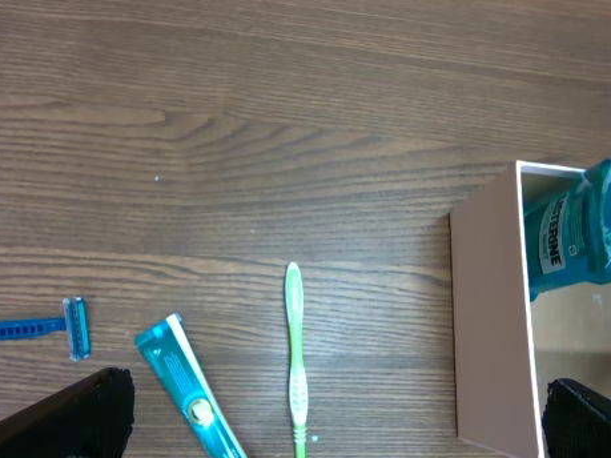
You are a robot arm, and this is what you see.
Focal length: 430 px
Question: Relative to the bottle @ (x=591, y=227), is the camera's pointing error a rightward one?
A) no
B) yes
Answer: A

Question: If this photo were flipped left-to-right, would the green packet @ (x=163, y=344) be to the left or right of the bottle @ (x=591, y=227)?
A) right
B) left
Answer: A

